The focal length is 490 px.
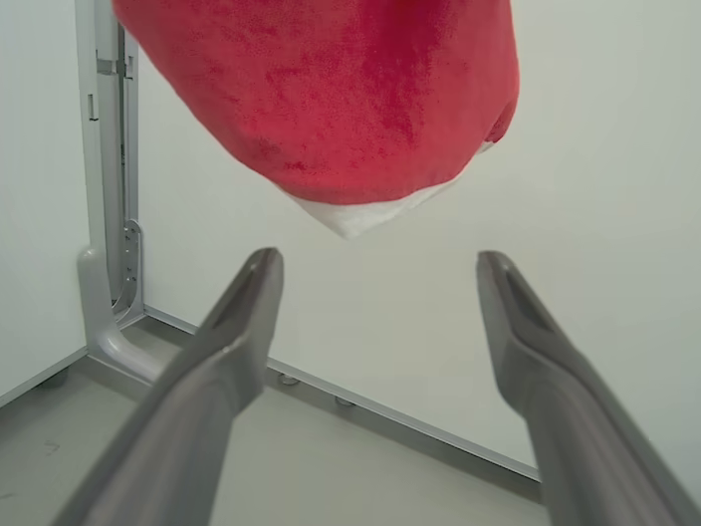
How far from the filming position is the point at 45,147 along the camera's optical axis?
0.596m

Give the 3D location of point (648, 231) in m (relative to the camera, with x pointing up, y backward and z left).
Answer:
(0.035, -0.538, -0.337)

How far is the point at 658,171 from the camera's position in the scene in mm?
511

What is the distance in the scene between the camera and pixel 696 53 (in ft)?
1.487

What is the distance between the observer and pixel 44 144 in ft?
1.945

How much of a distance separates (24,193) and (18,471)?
0.378 metres

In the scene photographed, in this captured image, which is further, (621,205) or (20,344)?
(20,344)

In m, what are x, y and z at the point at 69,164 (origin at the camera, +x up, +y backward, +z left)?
(0.129, -0.637, 0.371)

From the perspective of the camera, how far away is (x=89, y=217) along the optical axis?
27.45 inches

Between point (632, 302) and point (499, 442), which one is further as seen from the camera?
point (499, 442)

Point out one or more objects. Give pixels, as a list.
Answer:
- hanging garment [322, 46]

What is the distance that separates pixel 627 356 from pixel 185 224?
0.663m

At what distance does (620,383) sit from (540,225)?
0.751ft

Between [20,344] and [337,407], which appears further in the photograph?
[337,407]

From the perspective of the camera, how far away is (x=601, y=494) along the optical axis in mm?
62

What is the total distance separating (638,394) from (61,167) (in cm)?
79.2

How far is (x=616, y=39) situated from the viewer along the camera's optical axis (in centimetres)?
47.3

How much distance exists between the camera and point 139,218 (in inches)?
32.57
